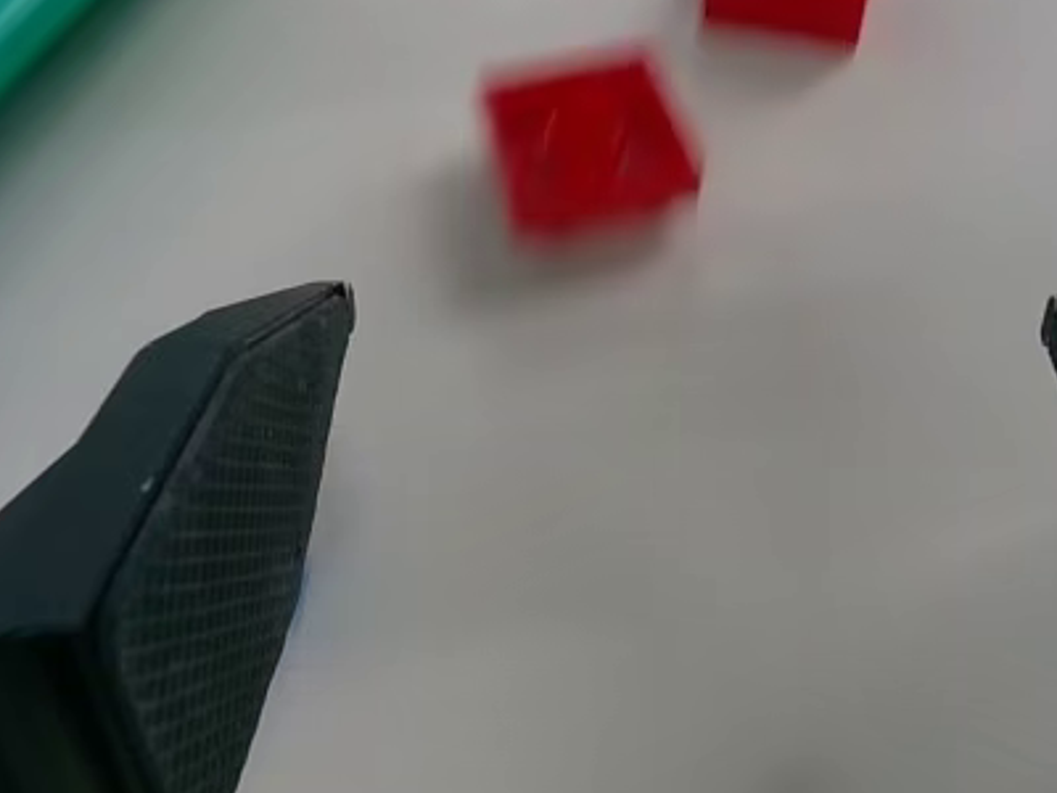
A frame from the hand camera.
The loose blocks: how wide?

3.3cm

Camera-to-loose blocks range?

17.5cm

